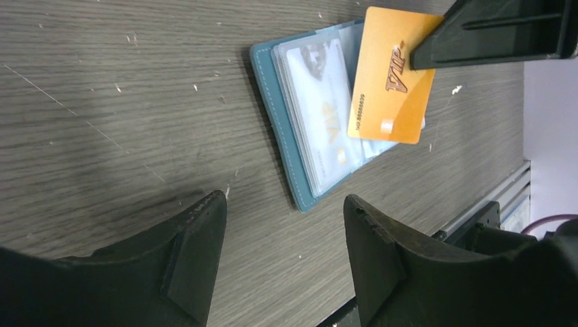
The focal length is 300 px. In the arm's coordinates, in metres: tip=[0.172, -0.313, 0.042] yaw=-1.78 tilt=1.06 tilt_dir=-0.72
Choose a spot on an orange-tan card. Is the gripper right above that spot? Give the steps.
Orange-tan card: pixel (392, 88)
Spot straight below the gripper: (252, 195)
Gap right in the image ≈ 0.090 m
Gap up in the image ≈ 0.070 m
Image right, in the arm's axes = (cos(yaw), sin(yaw)) = (cos(-1.78), sin(-1.78)) = (-0.208, -0.978)
Image up, in the arm's axes = (-sin(yaw), cos(yaw)) = (0.978, -0.208)
Move = gap right × image right + gap up × image up = 0.090 × (-0.208, -0.978) + 0.070 × (0.978, -0.208) = (0.050, -0.103) m
Target = tip + move = (0.172, -0.313) + (0.050, -0.103) = (0.222, -0.416) m
Length of the move = √(0.050² + (-0.103)²) = 0.114 m
Lined up (within 0.02 m)? 0.114 ≥ 0.02, so no
